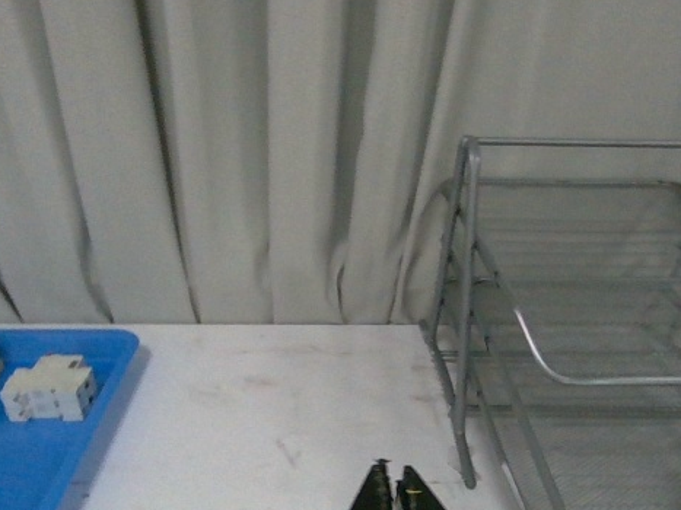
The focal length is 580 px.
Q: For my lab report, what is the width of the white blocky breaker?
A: 8.4 cm.
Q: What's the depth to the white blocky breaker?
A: 55.5 cm.
